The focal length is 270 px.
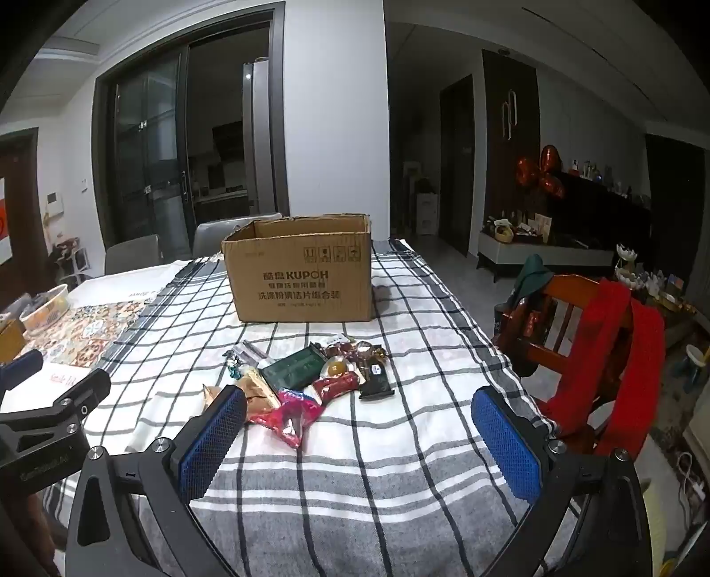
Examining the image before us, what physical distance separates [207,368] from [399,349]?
11.07 inches

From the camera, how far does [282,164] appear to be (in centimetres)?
136.4

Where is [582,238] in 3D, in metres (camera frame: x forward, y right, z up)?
(2.266, 2.529, 0.768)

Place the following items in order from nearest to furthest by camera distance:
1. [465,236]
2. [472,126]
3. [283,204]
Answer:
[283,204], [472,126], [465,236]

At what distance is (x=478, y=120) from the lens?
2.069 meters

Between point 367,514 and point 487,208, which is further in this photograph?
point 487,208

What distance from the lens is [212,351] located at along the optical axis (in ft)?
1.249

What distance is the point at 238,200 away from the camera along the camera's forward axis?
10.149ft

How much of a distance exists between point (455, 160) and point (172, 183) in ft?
9.539

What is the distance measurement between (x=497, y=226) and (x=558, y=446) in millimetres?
2474

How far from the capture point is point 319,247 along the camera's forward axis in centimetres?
38.0

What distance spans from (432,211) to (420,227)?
27.4cm

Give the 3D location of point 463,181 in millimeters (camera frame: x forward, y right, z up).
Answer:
(2683, 1167, 1394)

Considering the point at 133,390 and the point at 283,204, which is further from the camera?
the point at 283,204

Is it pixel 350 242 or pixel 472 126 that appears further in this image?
pixel 472 126

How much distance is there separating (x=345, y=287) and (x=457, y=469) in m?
0.293

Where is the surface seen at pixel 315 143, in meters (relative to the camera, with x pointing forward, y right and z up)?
(1.320, -0.243, 0.907)

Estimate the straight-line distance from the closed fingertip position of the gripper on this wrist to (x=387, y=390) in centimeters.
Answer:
18.6

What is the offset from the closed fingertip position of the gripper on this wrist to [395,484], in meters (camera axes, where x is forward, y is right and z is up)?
(0.077, 0.031, -0.124)

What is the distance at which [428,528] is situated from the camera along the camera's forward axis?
164mm

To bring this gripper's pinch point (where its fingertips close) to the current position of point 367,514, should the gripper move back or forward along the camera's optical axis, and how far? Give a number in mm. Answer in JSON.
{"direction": "forward", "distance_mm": 52}

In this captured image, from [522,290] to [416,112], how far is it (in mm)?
3642

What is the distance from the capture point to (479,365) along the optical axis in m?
0.340

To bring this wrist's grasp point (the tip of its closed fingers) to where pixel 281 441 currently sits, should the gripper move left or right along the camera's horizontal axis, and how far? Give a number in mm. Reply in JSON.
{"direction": "left", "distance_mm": 82}

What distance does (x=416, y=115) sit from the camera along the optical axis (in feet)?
9.941

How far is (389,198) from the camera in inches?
60.05

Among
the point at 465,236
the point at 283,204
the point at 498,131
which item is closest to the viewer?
the point at 283,204
